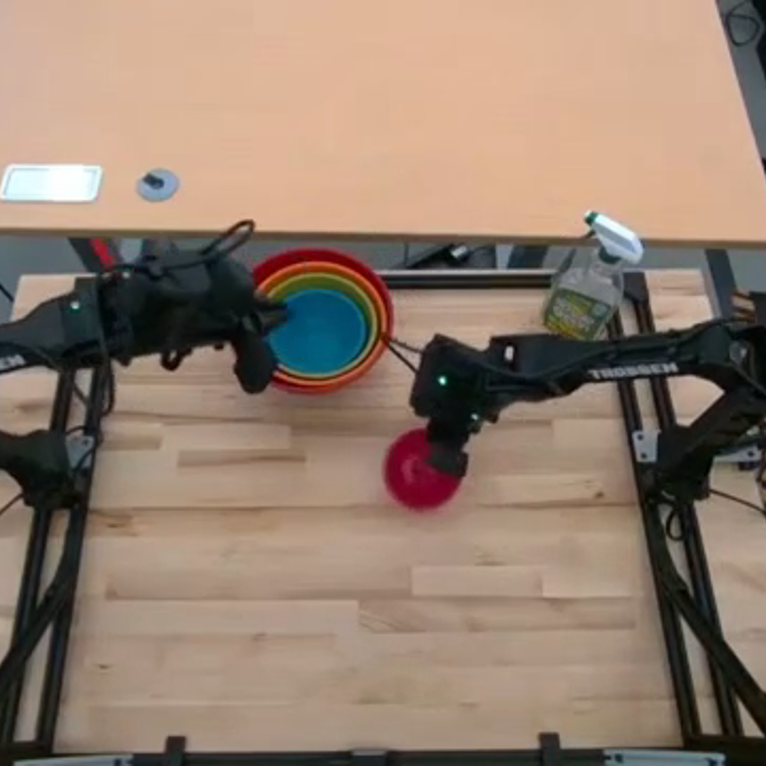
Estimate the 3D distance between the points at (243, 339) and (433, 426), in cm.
30.1
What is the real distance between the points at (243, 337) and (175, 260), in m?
0.14
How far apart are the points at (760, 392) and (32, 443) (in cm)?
86.3
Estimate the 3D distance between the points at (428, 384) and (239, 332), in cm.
26.4
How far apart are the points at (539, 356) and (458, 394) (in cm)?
14.5
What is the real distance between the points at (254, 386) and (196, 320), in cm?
9.7
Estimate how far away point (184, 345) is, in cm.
74.8
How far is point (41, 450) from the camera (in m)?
0.90
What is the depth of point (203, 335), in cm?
75.2
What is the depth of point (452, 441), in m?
0.90
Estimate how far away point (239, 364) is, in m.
0.77
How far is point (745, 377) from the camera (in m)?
0.67
